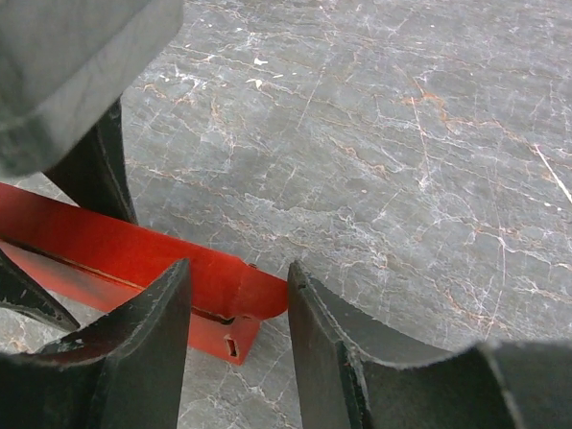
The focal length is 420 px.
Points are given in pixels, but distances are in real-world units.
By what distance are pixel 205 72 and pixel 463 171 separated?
0.668ft

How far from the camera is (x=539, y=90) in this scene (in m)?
0.335

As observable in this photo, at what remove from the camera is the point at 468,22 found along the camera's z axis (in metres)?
0.376

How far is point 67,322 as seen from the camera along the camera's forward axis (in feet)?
0.531

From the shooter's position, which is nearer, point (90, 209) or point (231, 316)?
point (231, 316)

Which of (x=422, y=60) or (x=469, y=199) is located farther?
(x=422, y=60)

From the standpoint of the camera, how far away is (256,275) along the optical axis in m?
0.153

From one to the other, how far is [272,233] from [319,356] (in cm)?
17.3

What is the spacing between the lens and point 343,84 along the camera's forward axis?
1.073 feet

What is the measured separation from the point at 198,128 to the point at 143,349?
24.3cm

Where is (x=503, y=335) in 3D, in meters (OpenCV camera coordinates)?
(0.115, 0.065, 0.233)

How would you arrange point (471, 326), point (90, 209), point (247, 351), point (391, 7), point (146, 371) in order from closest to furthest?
point (146, 371) → point (90, 209) → point (247, 351) → point (471, 326) → point (391, 7)

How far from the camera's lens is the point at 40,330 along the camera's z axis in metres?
0.215

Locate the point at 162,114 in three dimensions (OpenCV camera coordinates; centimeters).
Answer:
(-9.2, -7.4, 30.1)

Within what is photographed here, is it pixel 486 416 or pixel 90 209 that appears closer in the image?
pixel 486 416

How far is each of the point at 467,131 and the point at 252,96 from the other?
0.514 ft

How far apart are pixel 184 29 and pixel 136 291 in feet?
0.924

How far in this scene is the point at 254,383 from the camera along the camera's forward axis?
8.27 inches

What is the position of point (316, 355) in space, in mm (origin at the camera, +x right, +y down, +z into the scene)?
(6, 29, 87)

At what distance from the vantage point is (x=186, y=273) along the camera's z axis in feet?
0.412

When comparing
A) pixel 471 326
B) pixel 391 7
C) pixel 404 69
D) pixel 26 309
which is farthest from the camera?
pixel 391 7

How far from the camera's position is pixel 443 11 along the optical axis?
38.3 centimetres

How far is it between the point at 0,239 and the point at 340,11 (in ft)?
1.094
